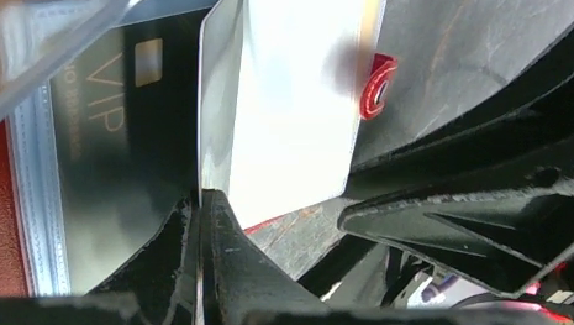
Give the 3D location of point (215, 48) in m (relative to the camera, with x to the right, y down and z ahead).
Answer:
(-0.021, -0.033, 0.155)

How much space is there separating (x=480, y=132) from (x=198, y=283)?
17.4 cm

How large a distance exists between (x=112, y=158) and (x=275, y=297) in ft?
0.26

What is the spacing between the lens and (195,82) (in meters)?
0.16

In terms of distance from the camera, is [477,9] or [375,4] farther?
[477,9]

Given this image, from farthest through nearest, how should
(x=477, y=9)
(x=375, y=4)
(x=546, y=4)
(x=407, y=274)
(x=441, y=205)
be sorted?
(x=546, y=4), (x=407, y=274), (x=477, y=9), (x=441, y=205), (x=375, y=4)

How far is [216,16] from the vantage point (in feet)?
0.49

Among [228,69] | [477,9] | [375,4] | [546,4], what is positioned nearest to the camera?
[228,69]

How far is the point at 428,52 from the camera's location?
280 millimetres

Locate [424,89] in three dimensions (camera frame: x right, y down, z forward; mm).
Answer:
(71, -39, 293)

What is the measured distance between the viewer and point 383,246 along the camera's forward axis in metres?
0.34

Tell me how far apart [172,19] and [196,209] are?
0.169 feet

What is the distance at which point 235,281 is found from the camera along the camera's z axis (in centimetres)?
8.5

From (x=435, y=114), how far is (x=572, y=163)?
12.5 centimetres

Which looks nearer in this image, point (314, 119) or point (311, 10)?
point (311, 10)

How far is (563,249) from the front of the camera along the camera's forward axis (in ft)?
0.73

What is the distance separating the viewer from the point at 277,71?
0.18 meters

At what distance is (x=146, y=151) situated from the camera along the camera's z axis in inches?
6.00

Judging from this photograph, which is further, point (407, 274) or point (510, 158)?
point (407, 274)

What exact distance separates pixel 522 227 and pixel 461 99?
0.13 m

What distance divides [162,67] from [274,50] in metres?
0.04

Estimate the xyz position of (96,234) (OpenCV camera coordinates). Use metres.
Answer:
(-0.055, 0.021, 0.149)

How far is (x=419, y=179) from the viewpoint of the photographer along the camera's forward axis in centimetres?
24.5
